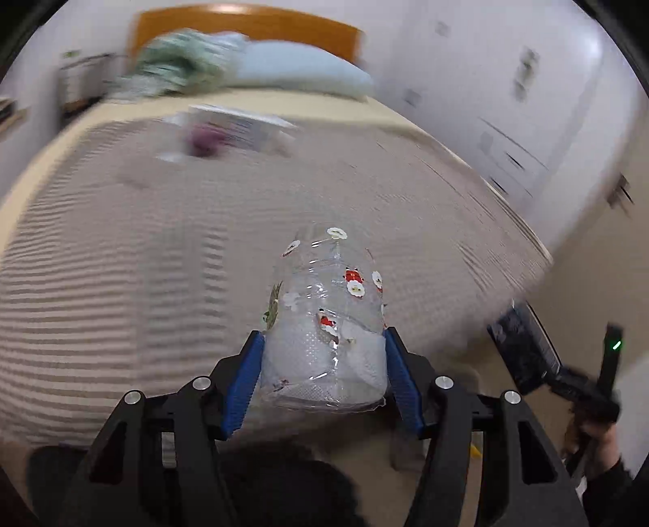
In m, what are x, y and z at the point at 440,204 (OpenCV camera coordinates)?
(0.280, -0.162, 0.524)

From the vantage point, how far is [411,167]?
637 mm

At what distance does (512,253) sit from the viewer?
49.6cm

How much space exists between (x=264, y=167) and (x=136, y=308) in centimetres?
32.1

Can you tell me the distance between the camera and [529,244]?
601mm

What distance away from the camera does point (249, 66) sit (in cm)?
84.2

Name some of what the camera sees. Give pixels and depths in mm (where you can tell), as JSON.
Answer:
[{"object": "clear plastic bottle", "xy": [324, 324]}, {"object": "white carton", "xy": [243, 125], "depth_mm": 426}, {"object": "checked bed cover", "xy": [142, 251], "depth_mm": 228}, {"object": "green blanket", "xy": [175, 68]}, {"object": "wooden headboard", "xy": [243, 20]}, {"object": "pillow", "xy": [300, 75], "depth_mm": 976}]

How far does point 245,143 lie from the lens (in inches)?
17.96

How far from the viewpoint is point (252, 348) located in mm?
96

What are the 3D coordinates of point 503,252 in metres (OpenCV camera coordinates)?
(0.436, -0.050, 0.480)

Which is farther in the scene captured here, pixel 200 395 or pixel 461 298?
pixel 461 298

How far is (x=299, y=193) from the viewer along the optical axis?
0.377 meters

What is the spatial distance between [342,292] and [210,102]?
0.957m

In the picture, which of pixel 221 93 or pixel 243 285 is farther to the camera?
pixel 221 93

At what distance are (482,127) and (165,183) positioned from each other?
1722 mm

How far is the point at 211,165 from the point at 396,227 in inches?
13.09

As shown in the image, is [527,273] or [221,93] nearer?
[527,273]

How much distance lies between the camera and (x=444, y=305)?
305mm
